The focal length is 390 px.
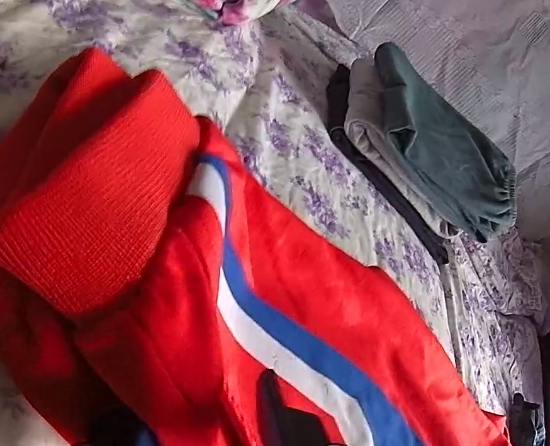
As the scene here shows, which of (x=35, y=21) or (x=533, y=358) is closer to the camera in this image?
(x=35, y=21)

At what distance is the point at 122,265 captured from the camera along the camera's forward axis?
0.09m

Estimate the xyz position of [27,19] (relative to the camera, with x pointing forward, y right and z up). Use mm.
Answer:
(162, -128, 122)

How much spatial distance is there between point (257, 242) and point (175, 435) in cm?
12.3

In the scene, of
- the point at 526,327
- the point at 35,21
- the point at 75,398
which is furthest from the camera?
the point at 526,327

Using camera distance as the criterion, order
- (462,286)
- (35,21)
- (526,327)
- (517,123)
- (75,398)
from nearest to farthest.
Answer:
(75,398) → (35,21) → (462,286) → (517,123) → (526,327)

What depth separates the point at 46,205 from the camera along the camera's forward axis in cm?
7.9

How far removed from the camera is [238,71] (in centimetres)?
31.8

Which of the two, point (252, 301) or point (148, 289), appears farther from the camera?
point (252, 301)

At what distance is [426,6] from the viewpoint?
2.090 feet

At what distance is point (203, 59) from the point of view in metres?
0.27

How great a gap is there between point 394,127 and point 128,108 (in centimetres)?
32.5

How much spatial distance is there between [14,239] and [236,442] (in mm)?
83

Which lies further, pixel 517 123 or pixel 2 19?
pixel 517 123

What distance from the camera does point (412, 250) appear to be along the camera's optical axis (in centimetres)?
43.6

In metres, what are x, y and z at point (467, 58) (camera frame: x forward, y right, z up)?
(0.662, 0.396, 0.341)

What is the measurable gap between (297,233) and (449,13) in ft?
2.26

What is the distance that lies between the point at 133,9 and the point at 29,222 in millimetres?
238

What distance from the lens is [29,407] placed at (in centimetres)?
7.8

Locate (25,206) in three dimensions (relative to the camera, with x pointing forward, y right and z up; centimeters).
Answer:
(7.6, -5.6, 0.6)

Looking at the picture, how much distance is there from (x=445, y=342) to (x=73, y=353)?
395 mm

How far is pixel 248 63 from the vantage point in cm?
34.8

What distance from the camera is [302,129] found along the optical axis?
1.208ft
